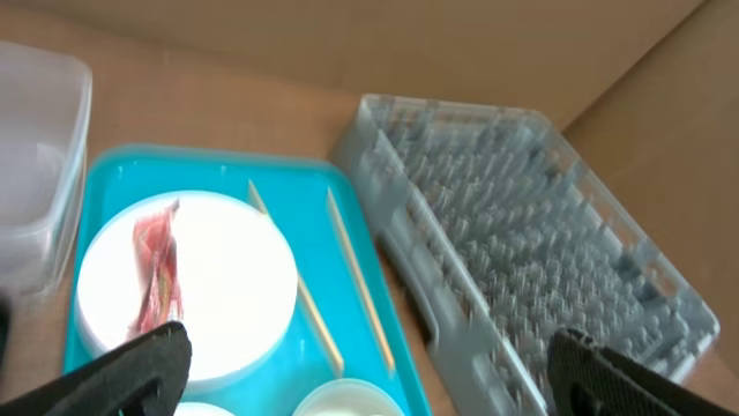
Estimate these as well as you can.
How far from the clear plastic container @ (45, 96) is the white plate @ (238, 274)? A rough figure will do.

About 240 millimetres.

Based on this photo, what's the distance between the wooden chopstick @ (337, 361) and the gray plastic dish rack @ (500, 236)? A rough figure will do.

About 354 millimetres.

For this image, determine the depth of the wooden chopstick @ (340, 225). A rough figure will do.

About 485 millimetres.

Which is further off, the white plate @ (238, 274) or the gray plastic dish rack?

The gray plastic dish rack.

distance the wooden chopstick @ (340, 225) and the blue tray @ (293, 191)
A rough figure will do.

About 76 millimetres.

